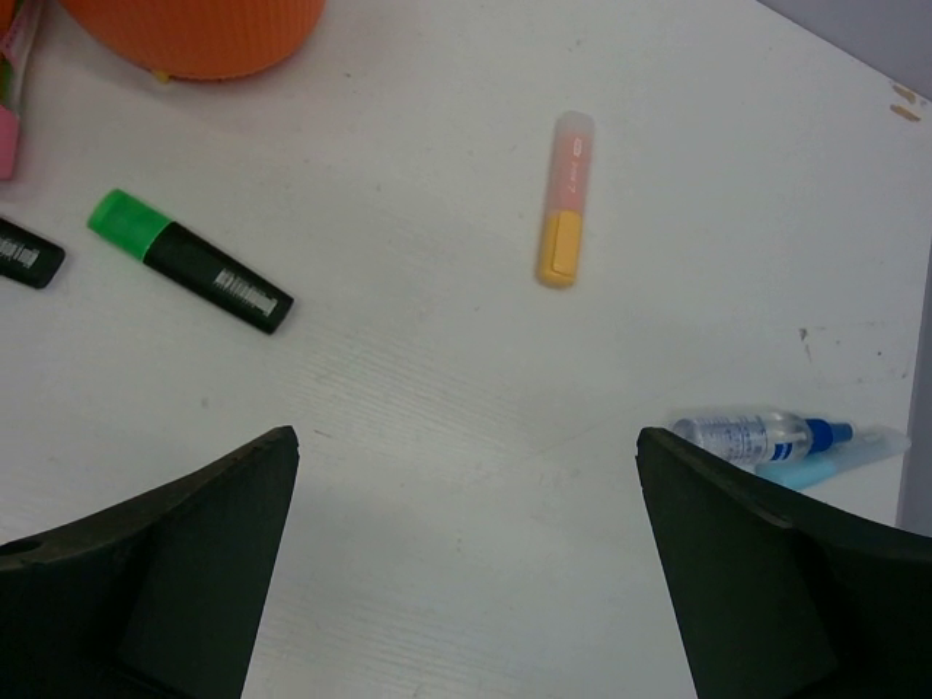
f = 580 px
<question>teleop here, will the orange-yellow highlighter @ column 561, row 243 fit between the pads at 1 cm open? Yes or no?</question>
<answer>No</answer>
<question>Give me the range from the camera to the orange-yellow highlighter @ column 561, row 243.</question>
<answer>Roughly 35.0 cm</answer>
